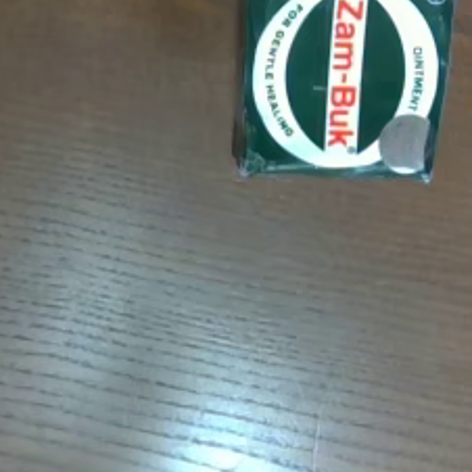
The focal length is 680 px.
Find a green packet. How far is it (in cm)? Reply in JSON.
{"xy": [347, 51], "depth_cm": 19.9}
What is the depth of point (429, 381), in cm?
25.5
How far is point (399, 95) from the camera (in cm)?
20.2
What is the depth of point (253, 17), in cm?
19.7
